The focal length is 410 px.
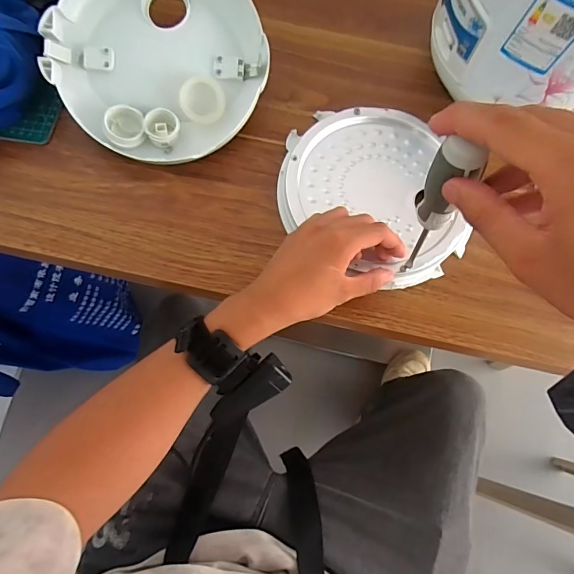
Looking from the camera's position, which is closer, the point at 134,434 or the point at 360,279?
the point at 134,434

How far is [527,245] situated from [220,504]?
426mm

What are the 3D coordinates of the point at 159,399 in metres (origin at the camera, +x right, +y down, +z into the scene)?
(-0.095, 0.084, 0.306)

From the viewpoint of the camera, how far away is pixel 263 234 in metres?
0.410

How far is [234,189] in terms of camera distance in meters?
0.422

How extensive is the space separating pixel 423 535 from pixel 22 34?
2.284ft

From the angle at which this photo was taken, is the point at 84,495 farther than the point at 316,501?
No

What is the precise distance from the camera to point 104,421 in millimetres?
304

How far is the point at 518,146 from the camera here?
0.566ft

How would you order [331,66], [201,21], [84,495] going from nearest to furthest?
[84,495], [201,21], [331,66]

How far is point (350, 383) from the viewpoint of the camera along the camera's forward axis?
107.3cm

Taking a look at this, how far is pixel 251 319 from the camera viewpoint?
0.319 metres

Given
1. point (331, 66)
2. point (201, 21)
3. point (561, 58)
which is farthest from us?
point (331, 66)

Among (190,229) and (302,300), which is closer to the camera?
(302,300)

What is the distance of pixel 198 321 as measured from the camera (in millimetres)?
322

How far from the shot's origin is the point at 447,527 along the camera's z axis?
468 mm

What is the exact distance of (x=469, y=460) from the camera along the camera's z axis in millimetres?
524

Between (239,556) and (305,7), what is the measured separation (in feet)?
2.116

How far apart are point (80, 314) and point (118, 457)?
69.0 cm

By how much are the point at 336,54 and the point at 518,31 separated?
0.664 feet

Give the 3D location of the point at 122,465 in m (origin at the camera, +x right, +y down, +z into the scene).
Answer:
(-0.119, 0.129, 0.297)

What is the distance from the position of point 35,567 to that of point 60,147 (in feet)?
1.226

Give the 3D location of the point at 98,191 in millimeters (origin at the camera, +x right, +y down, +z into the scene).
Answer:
(-190, -96, 413)
